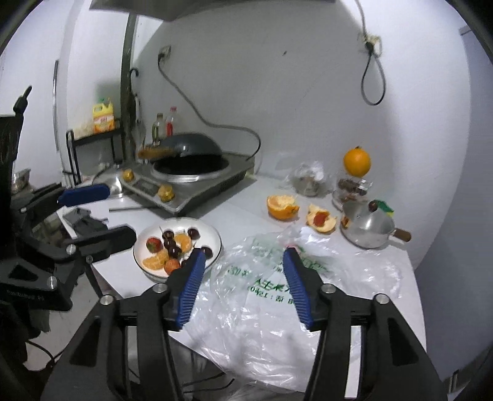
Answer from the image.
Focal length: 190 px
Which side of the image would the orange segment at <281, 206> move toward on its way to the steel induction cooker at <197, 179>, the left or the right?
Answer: Left.
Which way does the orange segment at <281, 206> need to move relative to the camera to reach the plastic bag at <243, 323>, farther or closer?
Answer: Closer.
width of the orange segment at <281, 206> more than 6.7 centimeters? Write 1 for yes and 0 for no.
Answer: 1
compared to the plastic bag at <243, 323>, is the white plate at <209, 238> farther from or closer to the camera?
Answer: Farther.
